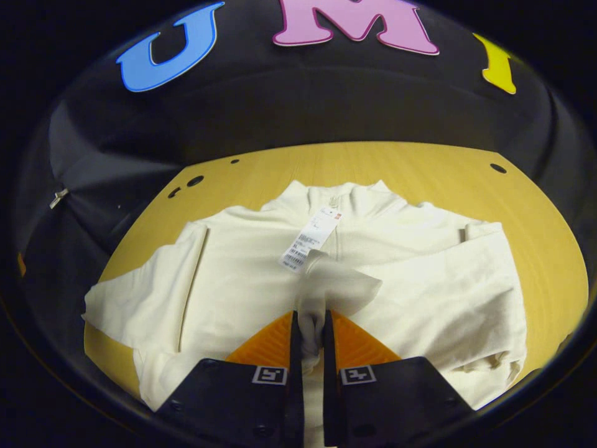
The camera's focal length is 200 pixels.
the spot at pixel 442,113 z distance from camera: 34.7 cm
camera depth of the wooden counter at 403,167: 37.8 cm
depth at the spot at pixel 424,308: 15.2 cm
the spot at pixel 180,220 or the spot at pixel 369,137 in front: the spot at pixel 180,220
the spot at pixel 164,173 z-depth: 53.0 cm
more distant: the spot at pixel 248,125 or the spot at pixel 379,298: the spot at pixel 248,125
